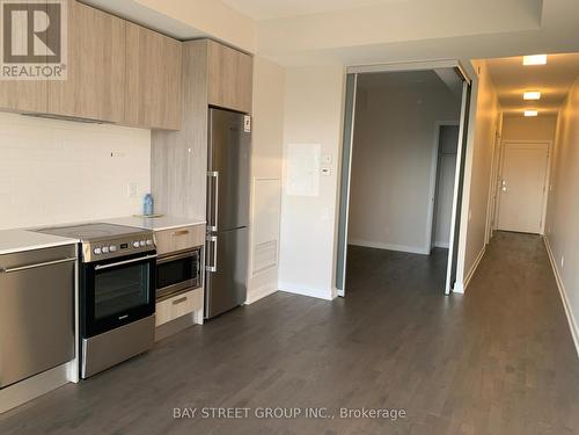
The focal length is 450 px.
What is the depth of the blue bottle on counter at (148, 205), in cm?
402.3
